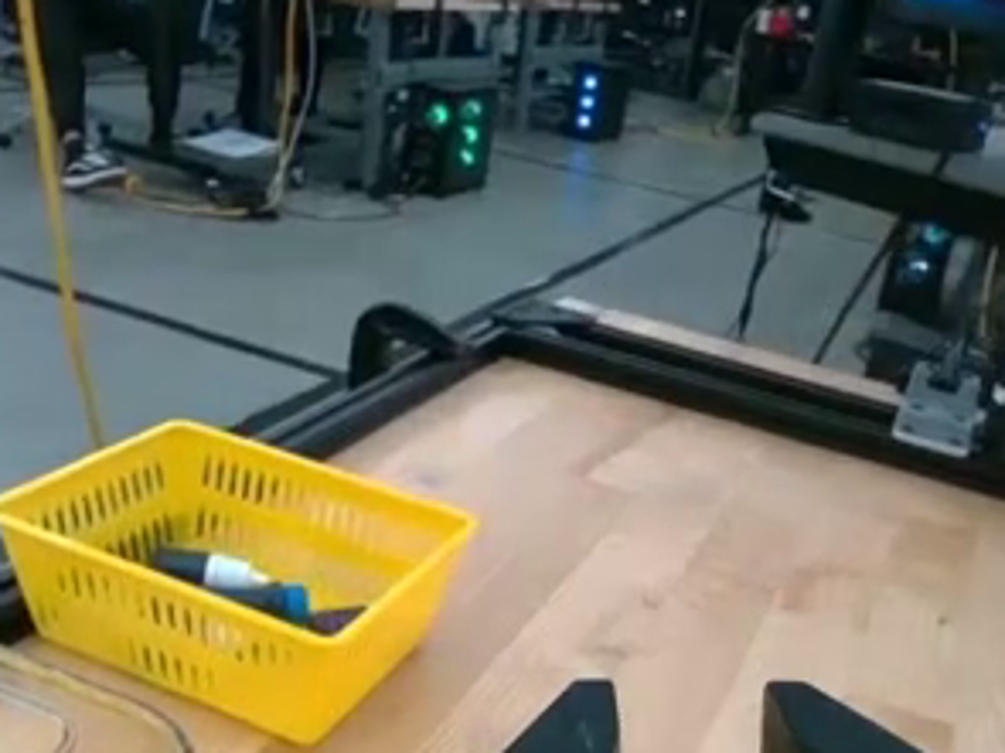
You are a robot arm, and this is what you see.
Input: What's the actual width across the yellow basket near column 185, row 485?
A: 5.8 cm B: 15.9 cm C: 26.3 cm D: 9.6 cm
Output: B
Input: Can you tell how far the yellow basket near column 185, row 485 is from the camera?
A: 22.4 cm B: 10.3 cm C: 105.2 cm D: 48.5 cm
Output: D
